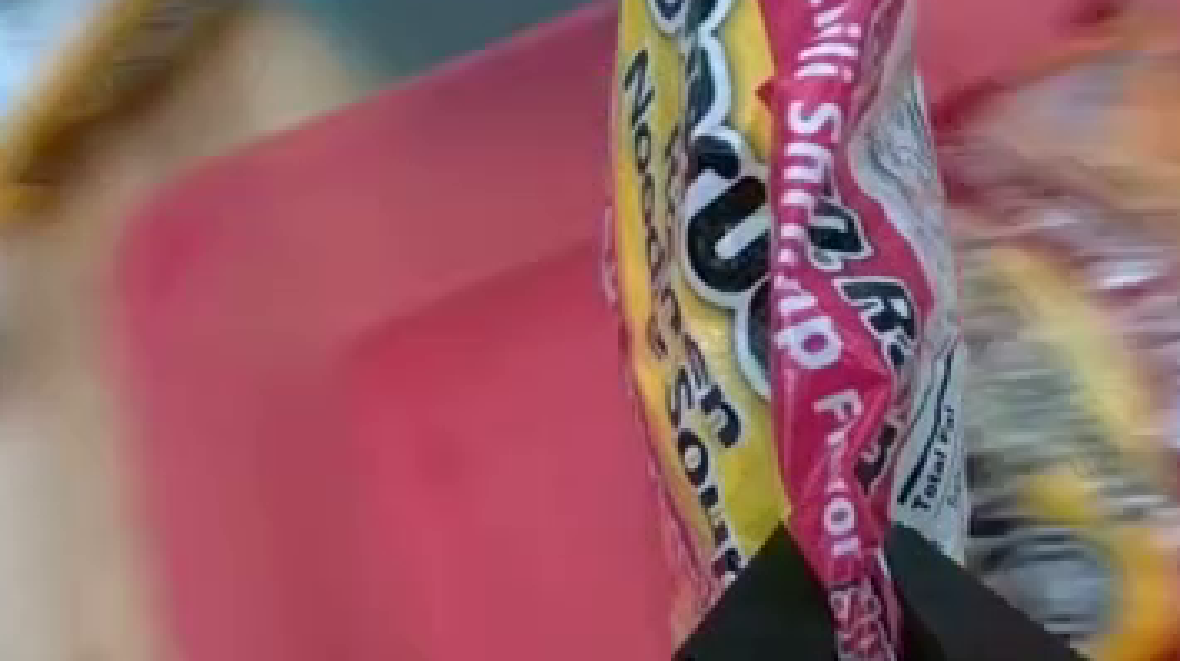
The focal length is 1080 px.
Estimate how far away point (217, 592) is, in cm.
20.0
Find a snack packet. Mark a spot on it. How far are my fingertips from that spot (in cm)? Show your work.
Where the fingertips would meet: pixel (858, 572), depth ≈ 10.9 cm
Snack packet: pixel (786, 287), depth ≈ 9.4 cm
Forward = object depth − fingertip depth = 9.4 − 10.9 = -1.5 cm
Right of the fingertips ≈ -0.8 cm
Down from the fingertips ≈ -2.7 cm
Distance = √(forward² + right² + down²) = √((-1.5)² + (-0.8)² + (-2.7)²) = 3.2 cm
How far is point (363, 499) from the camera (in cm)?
25.8
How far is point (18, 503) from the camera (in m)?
0.270
